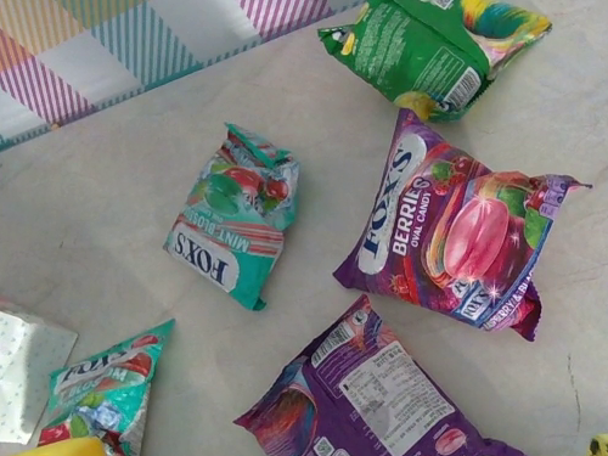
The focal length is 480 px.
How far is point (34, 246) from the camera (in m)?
0.564
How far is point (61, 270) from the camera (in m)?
0.527
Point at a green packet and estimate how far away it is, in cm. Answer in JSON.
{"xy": [431, 48], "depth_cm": 35.0}
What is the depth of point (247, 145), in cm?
42.9
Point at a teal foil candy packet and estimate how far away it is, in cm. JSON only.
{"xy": [230, 225], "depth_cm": 38.3}
